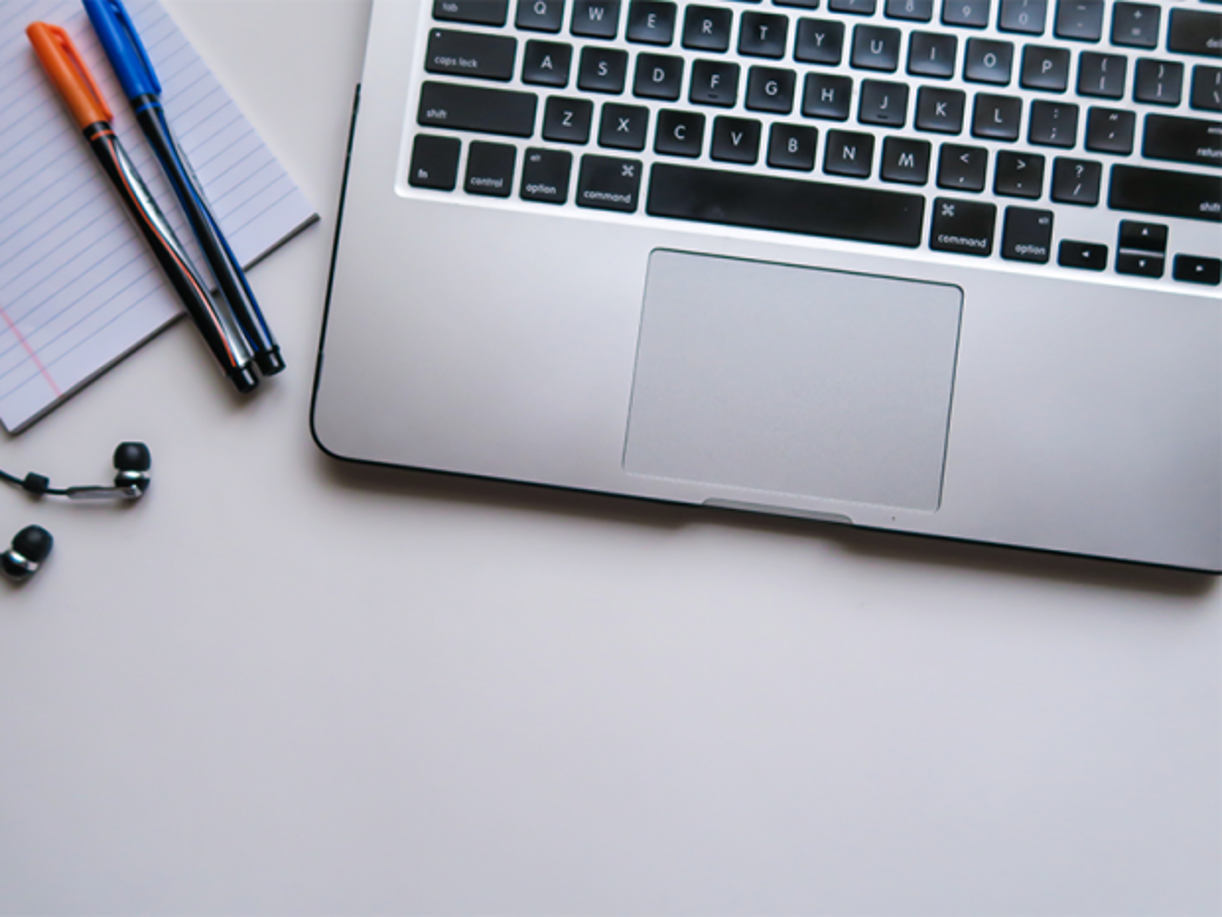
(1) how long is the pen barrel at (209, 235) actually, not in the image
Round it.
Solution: 4 inches
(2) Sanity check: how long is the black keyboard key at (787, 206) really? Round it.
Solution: 4 inches
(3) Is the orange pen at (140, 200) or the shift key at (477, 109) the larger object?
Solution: the orange pen
